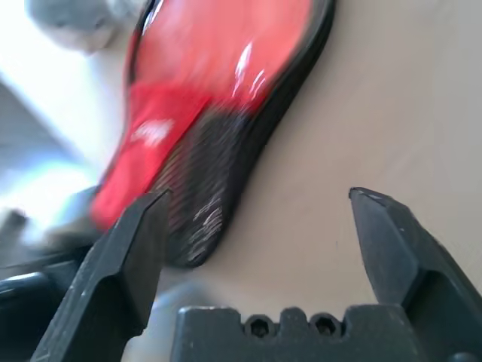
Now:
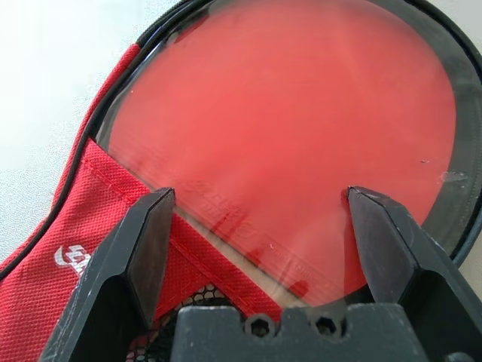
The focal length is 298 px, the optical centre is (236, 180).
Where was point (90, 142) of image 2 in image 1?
[143, 85]
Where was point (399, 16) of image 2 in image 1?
out of view
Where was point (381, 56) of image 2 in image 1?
out of view
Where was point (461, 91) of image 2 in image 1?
out of view
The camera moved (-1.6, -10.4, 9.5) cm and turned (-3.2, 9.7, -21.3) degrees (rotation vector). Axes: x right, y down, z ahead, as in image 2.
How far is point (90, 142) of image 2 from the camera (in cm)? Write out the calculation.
In image 1: (143, 85)
Lens distortion: small
With the camera's turn undone = (143, 85) rotated by (3.2, -9.7, 21.3) degrees = (131, 21)
Shift in y = 21 - 142 = -121 px
Pixels from centre = 21 - 180 = -159 px
Depth = (focal length * move down - pixels from centre * move ahead) / shift = (298 * (-10.4) - (-159) * 9.5) / (-121) = (-3099.2 - (-1510.5)) / (-121) = -1588.7 / (-121) = 13.1 cm
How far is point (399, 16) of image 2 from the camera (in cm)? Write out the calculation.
In image 1: out of view, so can't triangulate
Depth: about 15.1 cm
